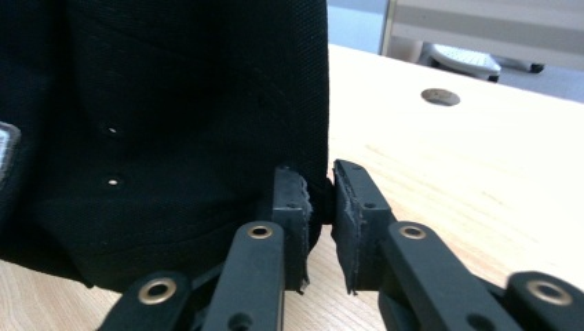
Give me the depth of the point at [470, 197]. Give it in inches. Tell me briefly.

Roughly 10.1 inches from the viewpoint.

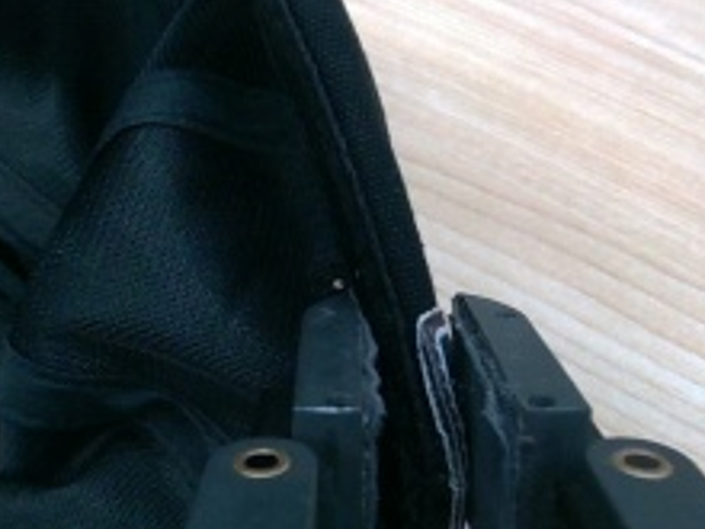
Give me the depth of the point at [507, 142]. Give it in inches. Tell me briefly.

Roughly 8.0 inches from the viewpoint.

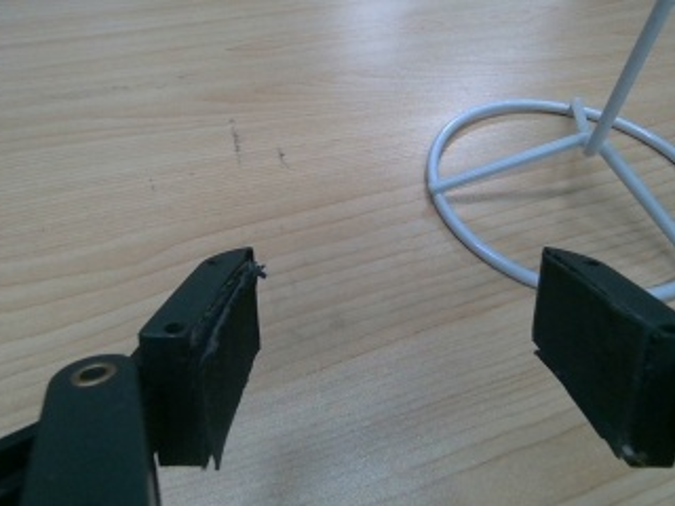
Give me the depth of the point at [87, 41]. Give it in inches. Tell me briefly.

Roughly 12.0 inches from the viewpoint.

